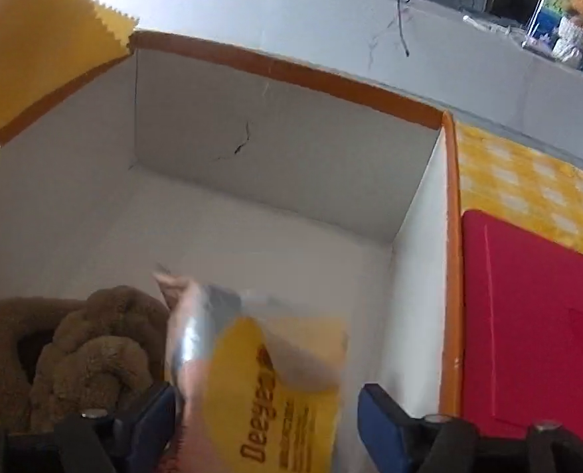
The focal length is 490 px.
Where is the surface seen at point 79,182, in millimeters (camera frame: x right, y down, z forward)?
(-125, -34, 277)

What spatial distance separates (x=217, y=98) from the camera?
1.013ft

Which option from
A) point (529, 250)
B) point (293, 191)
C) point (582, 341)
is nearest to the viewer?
point (582, 341)

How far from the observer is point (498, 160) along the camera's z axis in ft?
1.649

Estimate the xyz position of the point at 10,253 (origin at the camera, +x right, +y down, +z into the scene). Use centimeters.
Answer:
(-14.1, 0.6, 22.4)

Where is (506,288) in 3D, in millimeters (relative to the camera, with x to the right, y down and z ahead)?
(80, 18, 172)

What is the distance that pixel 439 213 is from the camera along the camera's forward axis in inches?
9.04

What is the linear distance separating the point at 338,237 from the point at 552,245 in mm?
164

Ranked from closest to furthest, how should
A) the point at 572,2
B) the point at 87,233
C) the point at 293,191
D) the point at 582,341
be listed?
the point at 582,341 < the point at 87,233 < the point at 293,191 < the point at 572,2

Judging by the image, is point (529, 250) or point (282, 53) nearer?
point (529, 250)

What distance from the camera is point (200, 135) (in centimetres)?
32.8

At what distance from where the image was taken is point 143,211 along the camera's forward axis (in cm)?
32.3

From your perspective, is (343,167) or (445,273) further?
(343,167)

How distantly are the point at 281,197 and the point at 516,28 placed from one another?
168.3 cm

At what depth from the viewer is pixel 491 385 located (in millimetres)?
137

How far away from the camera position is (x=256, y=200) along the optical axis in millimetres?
349

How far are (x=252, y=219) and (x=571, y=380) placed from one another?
0.236m

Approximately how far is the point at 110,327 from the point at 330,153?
18.4 cm

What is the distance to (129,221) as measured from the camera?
31.3 cm

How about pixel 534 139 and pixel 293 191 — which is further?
pixel 534 139

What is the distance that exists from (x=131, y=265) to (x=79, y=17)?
0.180 meters

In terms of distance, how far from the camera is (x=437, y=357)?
0.514 feet
